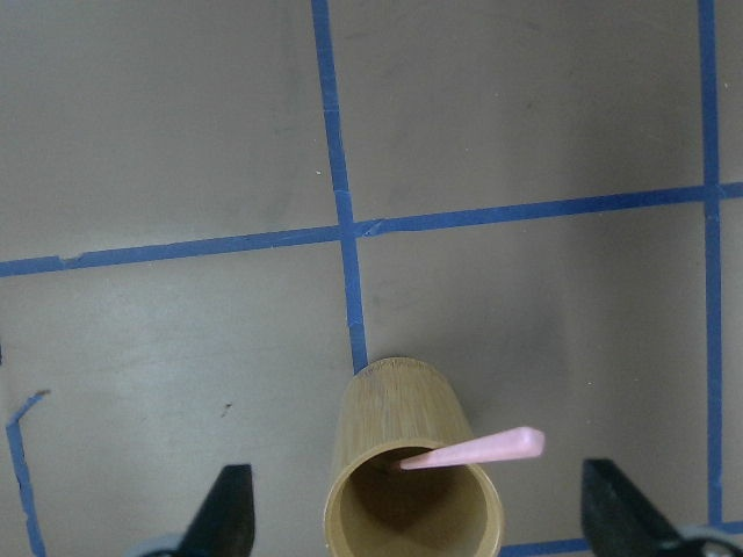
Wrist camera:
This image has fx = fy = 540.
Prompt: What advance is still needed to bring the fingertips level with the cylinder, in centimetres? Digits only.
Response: 10.8

